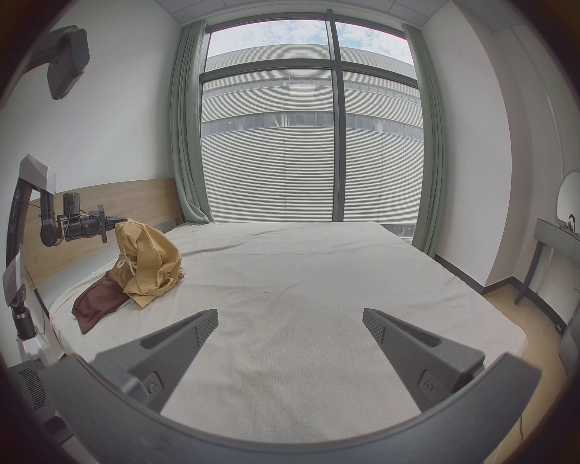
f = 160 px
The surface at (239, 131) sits 1.302 meters from the camera.
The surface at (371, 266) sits 0.653 meters from the camera.
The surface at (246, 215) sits 1.531 meters from the camera.
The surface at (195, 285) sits 0.539 meters from the camera.
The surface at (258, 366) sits 0.271 meters from the camera.
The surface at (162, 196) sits 1.172 meters from the camera.
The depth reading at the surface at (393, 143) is 1.215 meters.
